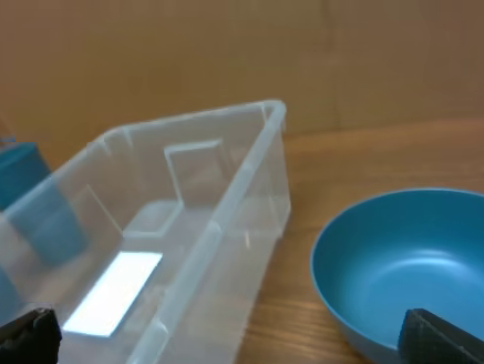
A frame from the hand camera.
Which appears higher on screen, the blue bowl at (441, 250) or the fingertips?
The blue bowl at (441, 250).
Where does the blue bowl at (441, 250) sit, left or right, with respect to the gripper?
Right.
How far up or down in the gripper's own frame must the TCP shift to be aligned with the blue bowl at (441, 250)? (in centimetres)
Down 11 cm.
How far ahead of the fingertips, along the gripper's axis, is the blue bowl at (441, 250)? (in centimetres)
About 21 cm.
